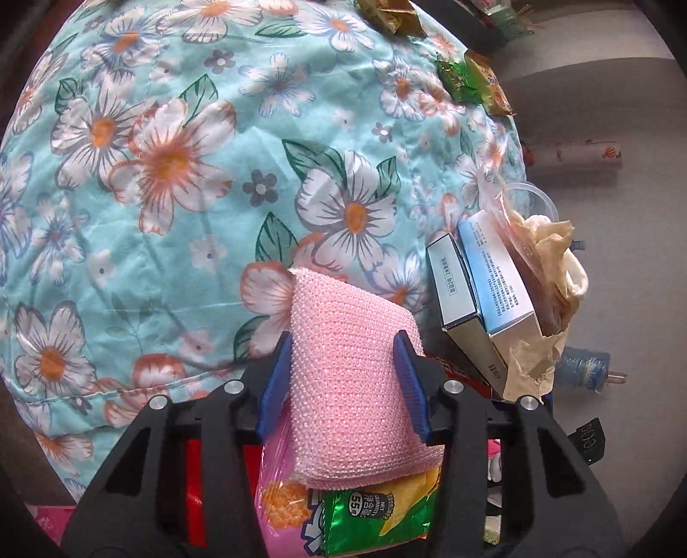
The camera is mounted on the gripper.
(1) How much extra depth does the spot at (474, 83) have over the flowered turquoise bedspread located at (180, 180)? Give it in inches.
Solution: 4.8
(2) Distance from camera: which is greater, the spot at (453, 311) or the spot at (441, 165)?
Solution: spot at (441, 165)
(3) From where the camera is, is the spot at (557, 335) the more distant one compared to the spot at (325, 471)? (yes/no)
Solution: Yes
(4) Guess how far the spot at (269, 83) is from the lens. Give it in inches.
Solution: 4.4
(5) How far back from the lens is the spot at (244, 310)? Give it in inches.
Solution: 4.9
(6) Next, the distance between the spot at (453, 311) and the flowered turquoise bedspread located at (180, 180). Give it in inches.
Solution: 6.5
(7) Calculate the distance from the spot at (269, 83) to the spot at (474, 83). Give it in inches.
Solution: 9.9
